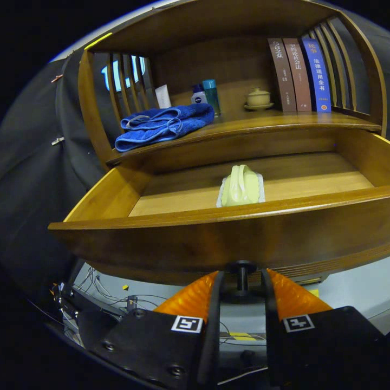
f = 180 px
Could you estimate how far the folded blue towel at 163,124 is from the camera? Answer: approximately 310mm
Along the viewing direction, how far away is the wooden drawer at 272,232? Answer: approximately 102mm
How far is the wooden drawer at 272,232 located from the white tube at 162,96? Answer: approximately 555mm
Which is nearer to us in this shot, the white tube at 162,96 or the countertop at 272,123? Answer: the countertop
